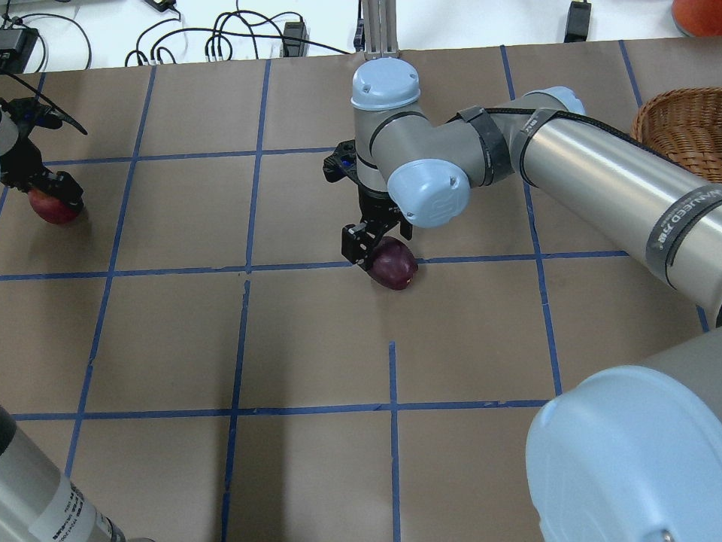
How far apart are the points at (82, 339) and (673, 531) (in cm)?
89.5
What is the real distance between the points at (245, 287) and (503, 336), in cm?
42.8
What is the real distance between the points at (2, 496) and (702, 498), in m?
0.45
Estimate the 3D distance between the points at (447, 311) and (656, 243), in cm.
48.4
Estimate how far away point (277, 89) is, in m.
1.05
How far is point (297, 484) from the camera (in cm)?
74.7
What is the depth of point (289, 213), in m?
0.94
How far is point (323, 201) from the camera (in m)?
0.94
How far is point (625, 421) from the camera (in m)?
0.22
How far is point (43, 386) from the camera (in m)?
0.83
